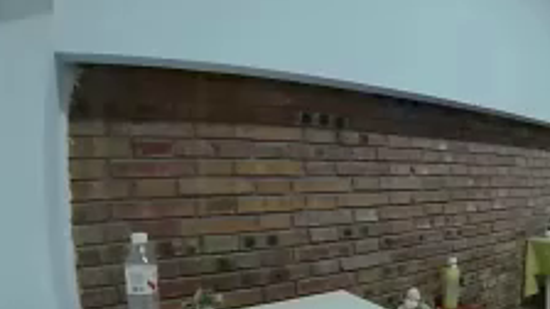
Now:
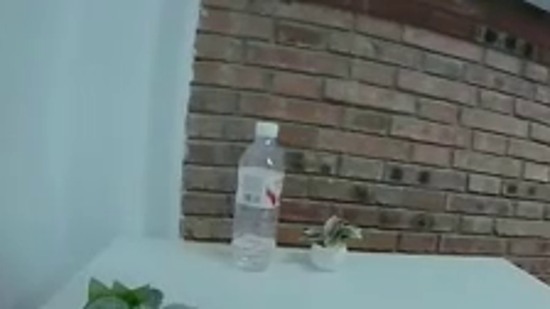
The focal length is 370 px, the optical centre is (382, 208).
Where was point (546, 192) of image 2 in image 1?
[377, 228]
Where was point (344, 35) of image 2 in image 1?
[188, 141]
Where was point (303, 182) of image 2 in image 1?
[175, 264]
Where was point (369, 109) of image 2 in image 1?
[217, 196]
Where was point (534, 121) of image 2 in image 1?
[354, 176]
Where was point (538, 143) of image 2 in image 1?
[362, 192]
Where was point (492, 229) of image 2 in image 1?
[339, 268]
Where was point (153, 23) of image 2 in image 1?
[39, 167]
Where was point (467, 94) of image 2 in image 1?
[295, 167]
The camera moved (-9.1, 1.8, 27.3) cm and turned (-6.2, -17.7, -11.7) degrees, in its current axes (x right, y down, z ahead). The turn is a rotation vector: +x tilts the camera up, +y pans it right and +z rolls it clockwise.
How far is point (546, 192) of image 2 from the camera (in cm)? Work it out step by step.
Match in image 1: (377, 228)
Lens distortion: too large to triangulate
Estimated depth ≈ 108.3 cm
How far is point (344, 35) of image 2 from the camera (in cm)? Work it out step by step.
Match in image 1: (188, 141)
Lens distortion: too large to triangulate
Estimated depth ≈ 81.1 cm
